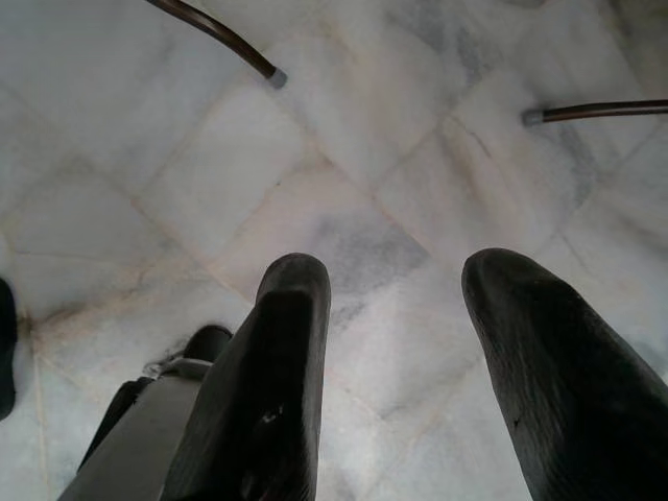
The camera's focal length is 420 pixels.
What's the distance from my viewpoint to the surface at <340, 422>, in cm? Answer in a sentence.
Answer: The surface at <340, 422> appears at a camera distance of 64 centimeters.
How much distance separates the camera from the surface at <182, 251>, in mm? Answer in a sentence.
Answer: From the lens, the surface at <182, 251> is about 611 millimeters away.
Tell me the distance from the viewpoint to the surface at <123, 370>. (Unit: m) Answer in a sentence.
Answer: Along the camera's viewing axis, the surface at <123, 370> is 0.59 meters out.
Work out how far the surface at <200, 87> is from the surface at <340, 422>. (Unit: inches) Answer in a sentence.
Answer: Measured point to point, the surface at <200, 87> and the surface at <340, 422> are 21 inches apart.
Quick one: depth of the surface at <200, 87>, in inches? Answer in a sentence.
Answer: Along the camera's viewing axis, the surface at <200, 87> is 25 inches out.
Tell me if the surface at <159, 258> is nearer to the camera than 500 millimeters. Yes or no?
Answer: no
